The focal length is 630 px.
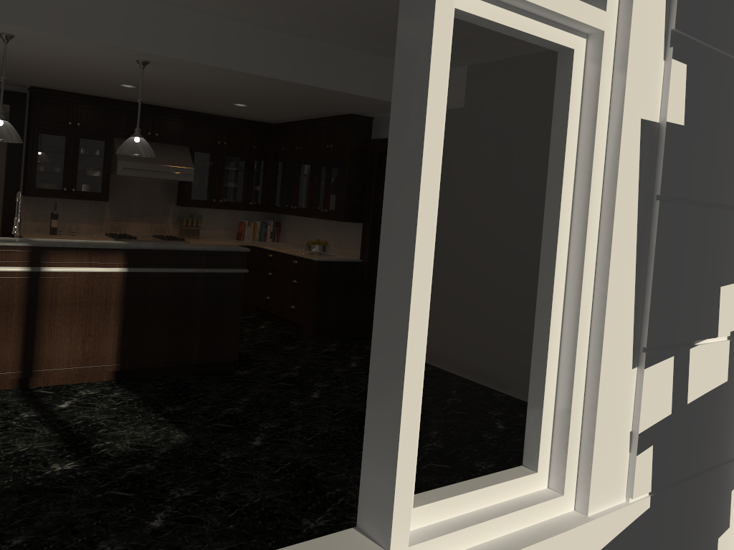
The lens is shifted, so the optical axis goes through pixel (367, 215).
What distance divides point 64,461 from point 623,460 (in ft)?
9.60

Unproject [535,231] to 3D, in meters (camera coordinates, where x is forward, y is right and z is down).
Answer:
(5.40, 1.43, 0.14)

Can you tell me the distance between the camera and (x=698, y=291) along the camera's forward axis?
95.1 inches

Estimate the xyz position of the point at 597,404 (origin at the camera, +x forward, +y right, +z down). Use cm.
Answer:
(209, 76, 63)

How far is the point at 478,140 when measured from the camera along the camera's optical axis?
6.02 metres

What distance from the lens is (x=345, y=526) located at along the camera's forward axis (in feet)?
10.0

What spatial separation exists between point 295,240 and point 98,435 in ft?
16.6

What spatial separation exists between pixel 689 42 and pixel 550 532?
1.75 meters

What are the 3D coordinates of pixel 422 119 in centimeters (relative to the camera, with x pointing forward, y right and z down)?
(165, 15, -25)

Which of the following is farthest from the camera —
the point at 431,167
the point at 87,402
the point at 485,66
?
the point at 485,66

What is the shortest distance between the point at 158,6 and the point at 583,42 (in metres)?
3.80

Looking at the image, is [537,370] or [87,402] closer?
[537,370]

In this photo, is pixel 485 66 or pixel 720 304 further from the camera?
pixel 485 66

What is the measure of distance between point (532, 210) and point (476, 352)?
1.45 m

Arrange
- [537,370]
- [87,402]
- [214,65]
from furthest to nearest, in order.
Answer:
[214,65] > [87,402] > [537,370]

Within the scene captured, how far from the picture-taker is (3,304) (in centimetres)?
450

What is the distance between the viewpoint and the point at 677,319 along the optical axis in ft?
7.63

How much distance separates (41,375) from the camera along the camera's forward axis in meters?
4.67

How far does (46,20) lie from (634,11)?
402 cm

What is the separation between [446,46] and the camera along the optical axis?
167 centimetres

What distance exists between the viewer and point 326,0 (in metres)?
4.54

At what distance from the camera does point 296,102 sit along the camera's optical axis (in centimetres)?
680
